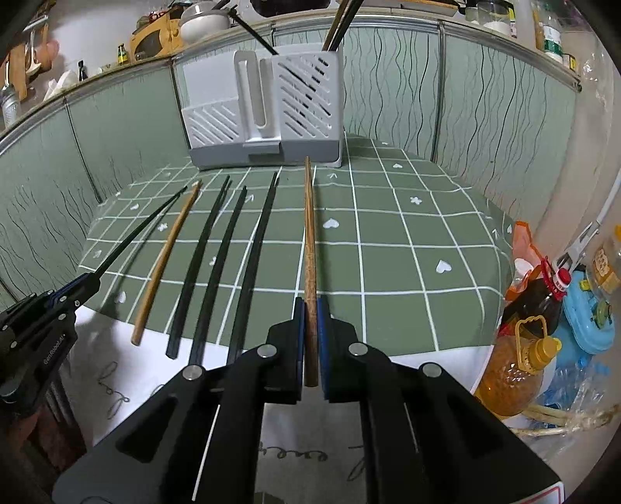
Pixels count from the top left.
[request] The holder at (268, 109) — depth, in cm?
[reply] About 27.9cm
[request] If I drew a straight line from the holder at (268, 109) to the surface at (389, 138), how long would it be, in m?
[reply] About 0.421m
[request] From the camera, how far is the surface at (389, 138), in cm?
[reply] About 57.5cm
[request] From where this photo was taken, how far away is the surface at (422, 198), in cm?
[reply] About 25.4cm
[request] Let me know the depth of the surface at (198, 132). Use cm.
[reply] About 30.9cm
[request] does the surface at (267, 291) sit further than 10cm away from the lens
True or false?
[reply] True
